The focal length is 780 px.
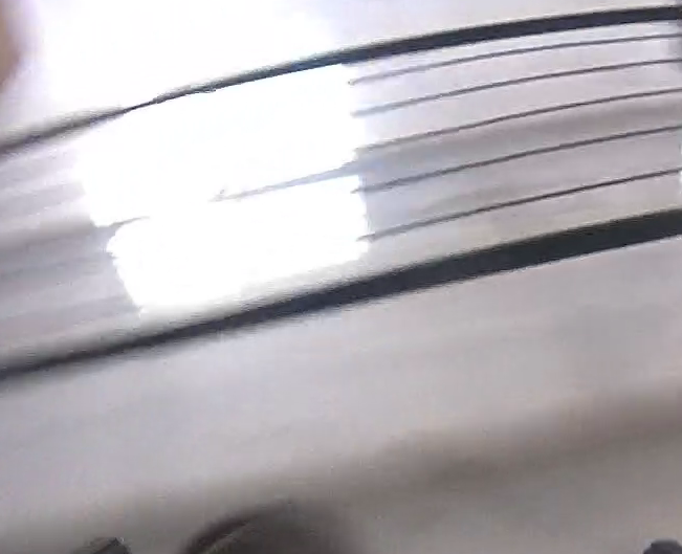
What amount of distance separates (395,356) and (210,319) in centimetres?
10.4

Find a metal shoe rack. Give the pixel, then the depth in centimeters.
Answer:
(334, 152), 62.7 centimeters

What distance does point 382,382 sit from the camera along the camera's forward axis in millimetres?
416

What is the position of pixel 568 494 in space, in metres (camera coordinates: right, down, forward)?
(0.105, 0.099, 0.338)

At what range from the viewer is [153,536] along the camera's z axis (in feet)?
1.18

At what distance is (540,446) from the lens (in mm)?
364

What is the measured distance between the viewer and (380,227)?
1.740ft

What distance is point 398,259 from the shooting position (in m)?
0.50

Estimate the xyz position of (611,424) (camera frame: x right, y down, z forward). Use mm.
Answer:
(134, 72, 365)

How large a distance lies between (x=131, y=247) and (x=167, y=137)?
181 mm

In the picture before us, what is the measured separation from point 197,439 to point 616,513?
22.0 centimetres

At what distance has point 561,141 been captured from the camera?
1.923ft

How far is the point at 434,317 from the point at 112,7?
98.9 centimetres

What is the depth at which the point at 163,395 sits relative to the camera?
439mm

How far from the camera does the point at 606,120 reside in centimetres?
60.4

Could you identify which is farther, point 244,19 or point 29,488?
point 244,19

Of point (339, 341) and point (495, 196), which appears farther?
point (495, 196)

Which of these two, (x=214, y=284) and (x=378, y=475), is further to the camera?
(x=214, y=284)
